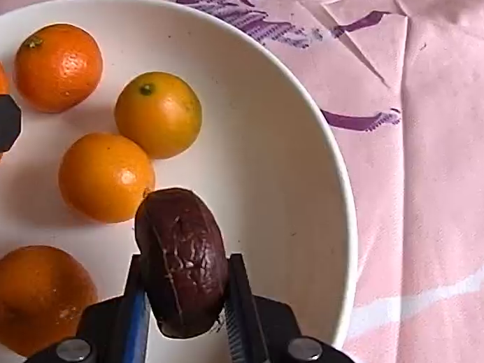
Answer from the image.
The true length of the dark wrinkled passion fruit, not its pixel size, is 0.039 meters.
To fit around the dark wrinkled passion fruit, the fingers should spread 0.021 meters.
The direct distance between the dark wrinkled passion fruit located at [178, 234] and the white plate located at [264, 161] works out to 0.077 meters.
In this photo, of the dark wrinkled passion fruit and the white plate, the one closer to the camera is the dark wrinkled passion fruit.
